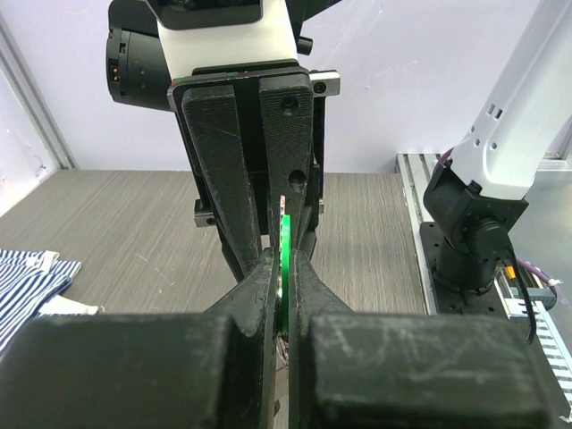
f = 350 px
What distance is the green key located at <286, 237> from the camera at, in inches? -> About 4.9 inches.
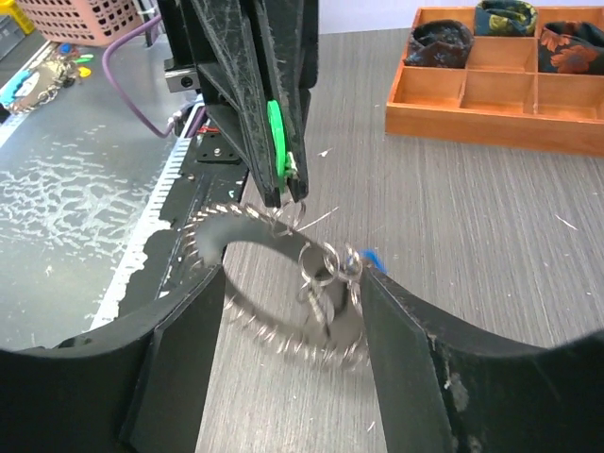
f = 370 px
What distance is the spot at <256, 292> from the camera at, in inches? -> About 15.9 inches.
